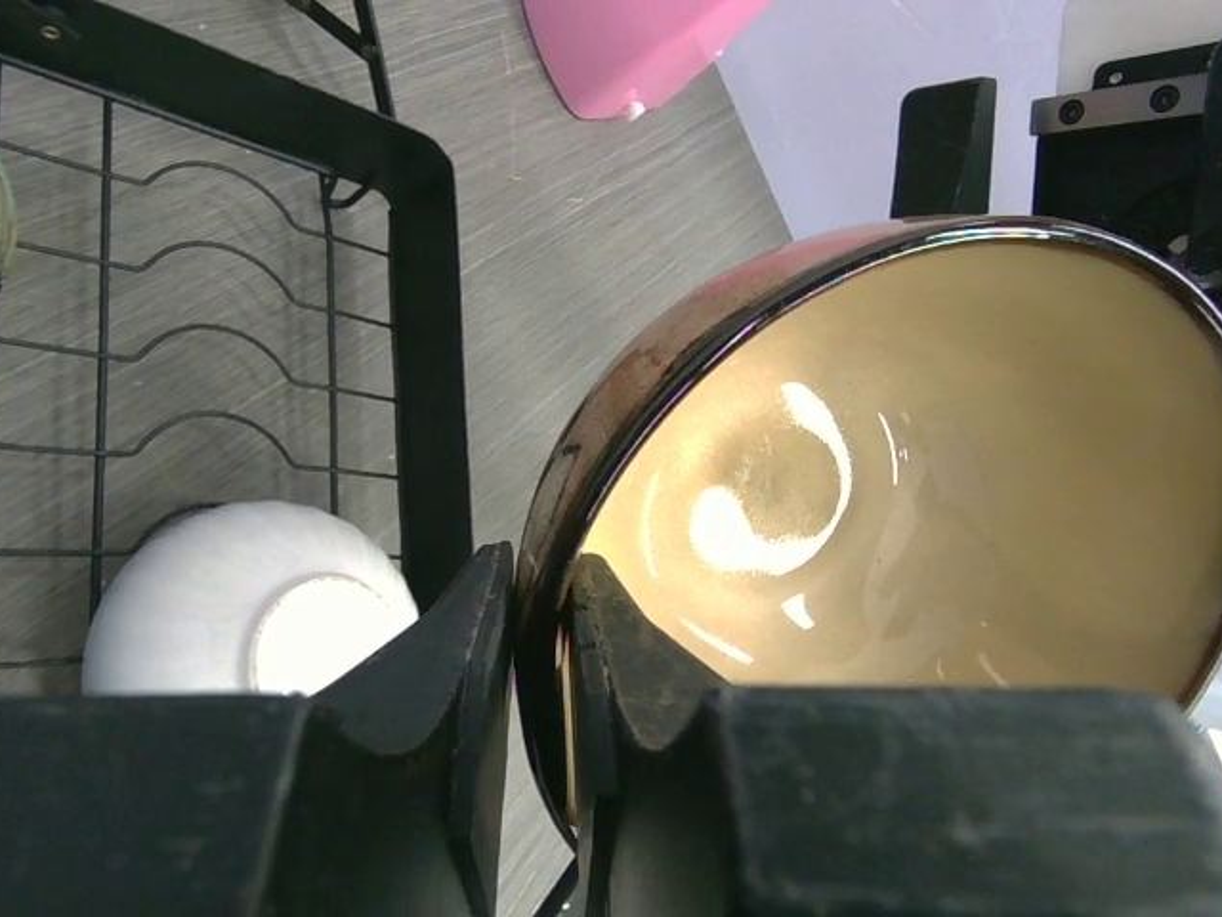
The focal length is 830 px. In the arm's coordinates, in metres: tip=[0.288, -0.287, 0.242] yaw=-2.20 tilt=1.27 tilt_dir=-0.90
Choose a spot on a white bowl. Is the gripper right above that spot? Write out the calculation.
White bowl: pixel (256, 597)
Going straight down, the gripper lands at: (238, 623)
Offset right in the image ~ 0.006 m
Offset up in the image ~ 0.008 m
Image right, in the arm's axes = (cos(yaw), sin(yaw)) = (cos(-2.20), sin(-2.20)) = (-0.589, -0.808)
Image up, in the arm's axes = (-sin(yaw), cos(yaw)) = (0.808, -0.589)
Move = offset right * image right + offset up * image up = 0.006 * (-0.589, -0.808) + 0.008 * (0.808, -0.589) = (0.003, -0.010) m
Target = tip + move = (0.288, -0.287) + (0.003, -0.010) = (0.291, -0.297) m
Length of the move = sqrt(0.003**2 + (-0.010)**2) = 0.010 m
Lined up (within 0.02 m)? 0.010 < 0.02, so yes
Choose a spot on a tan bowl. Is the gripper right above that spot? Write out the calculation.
Tan bowl: pixel (904, 469)
Going straight down, the gripper lands at: (238, 623)
Offset right in the image ~ 0.070 m
Offset up in the image ~ 0.023 m
Image right, in the arm's axes = (cos(yaw), sin(yaw)) = (cos(-2.20), sin(-2.20)) = (-0.589, -0.808)
Image up, in the arm's axes = (-sin(yaw), cos(yaw)) = (0.808, -0.589)
Move = offset right * image right + offset up * image up = 0.070 * (-0.589, -0.808) + 0.023 * (0.808, -0.589) = (-0.023, -0.070) m
Target = tip + move = (0.288, -0.287) + (-0.023, -0.070) = (0.265, -0.357) m
Length of the move = sqrt((-0.023)**2 + (-0.070)**2) = 0.074 m
Lined up (within 0.02 m)? 0.074 >= 0.02, so no
